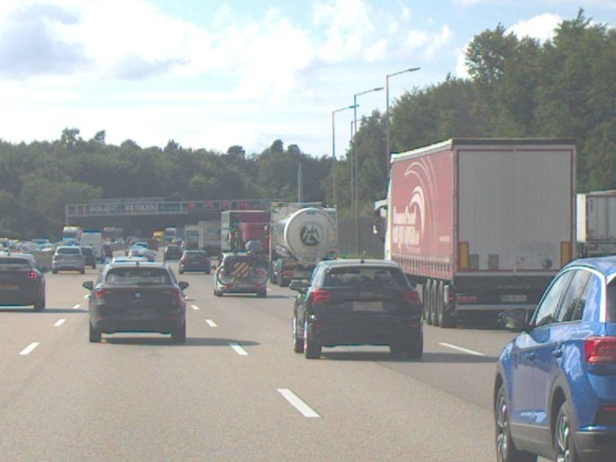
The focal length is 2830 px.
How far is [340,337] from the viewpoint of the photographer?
1660 inches

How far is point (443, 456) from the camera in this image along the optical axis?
2176 cm

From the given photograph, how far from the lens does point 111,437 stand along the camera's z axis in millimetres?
23797

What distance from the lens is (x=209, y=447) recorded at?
22.7 metres

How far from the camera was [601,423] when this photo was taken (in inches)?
601

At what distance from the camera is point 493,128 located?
57.2 meters

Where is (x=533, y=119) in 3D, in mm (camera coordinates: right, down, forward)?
(4543, -2229, 57265)

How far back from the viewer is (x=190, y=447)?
22721 millimetres

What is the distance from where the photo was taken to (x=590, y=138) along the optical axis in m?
57.2

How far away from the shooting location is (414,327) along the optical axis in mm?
40946
